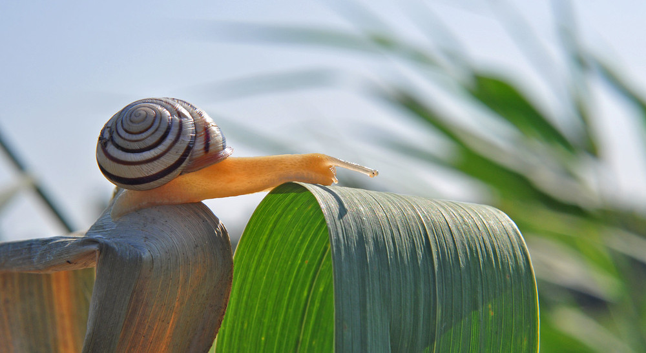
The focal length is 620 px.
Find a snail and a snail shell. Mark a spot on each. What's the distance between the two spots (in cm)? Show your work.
Snail: pixel (191, 158), depth ≈ 9.4 cm
Snail shell: pixel (158, 143), depth ≈ 9.0 cm
Difference across the image ≈ 0.4 cm
Depth difference = 9.4 - 9.0 = 0.4 cm
Straight-line distance = √(difference across the image² + depth difference²) = √(0.4² + 0.4²) = 0.6 cm
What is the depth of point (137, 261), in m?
0.07
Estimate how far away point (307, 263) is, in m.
0.08
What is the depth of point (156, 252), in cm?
7.6
